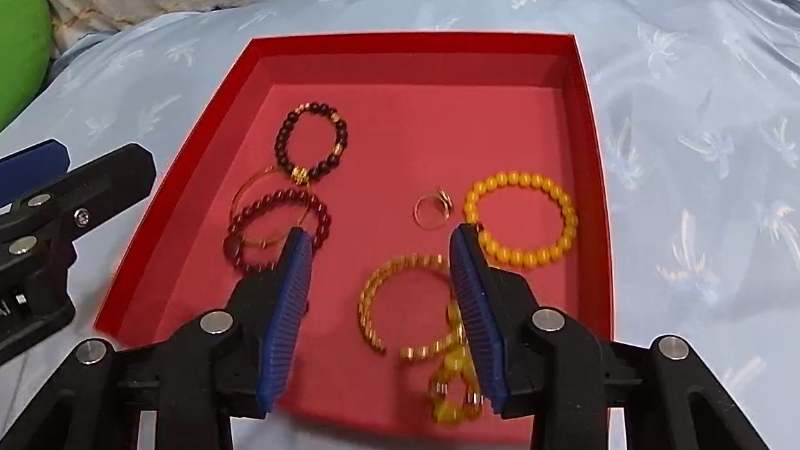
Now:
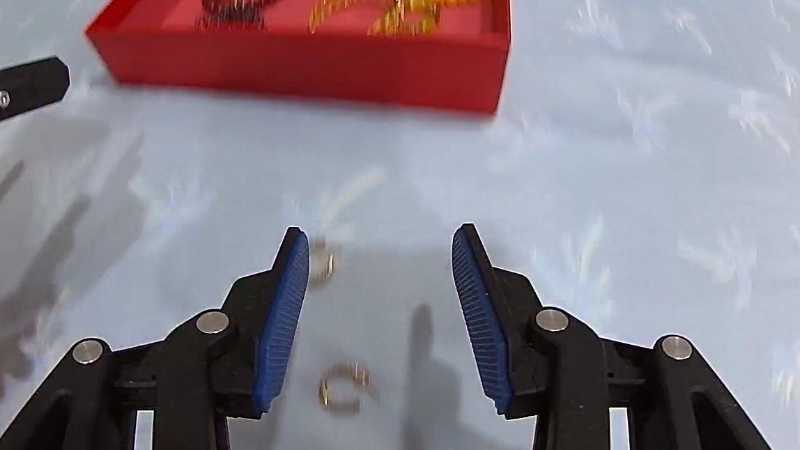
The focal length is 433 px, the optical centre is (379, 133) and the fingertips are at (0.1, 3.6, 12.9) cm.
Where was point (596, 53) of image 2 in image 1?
[693, 311]
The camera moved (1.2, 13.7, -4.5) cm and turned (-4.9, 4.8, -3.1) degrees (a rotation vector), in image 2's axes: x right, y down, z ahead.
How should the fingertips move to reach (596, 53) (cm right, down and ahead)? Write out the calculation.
Same point in image 1: (693, 311)
Lens distortion: too large to triangulate
Estimated depth ≈ 23.5 cm
Right of the camera ≈ 13.1 cm
Down from the camera ≈ -4.8 cm
Offset = (right, down, depth) - fingertips = (13.1, -4.8, 23.5) - (0.1, 3.6, 12.9) = (13.0, -8.4, 10.6) cm
Between the fingers? no
